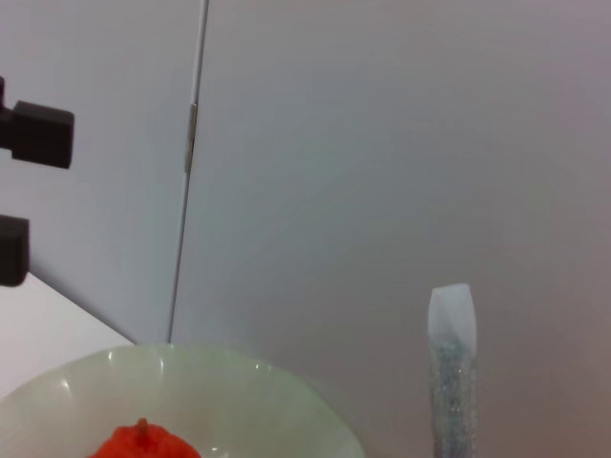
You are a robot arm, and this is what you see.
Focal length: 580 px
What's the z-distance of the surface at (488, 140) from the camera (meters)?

It's 0.273 meters away.

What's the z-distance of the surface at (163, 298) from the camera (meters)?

It's 0.448 meters away.

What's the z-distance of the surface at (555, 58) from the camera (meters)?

It's 0.248 meters away.

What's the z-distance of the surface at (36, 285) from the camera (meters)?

It's 0.525 meters away.

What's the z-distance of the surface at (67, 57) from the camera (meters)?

It's 0.448 meters away.

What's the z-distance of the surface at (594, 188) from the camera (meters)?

It's 0.252 meters away.

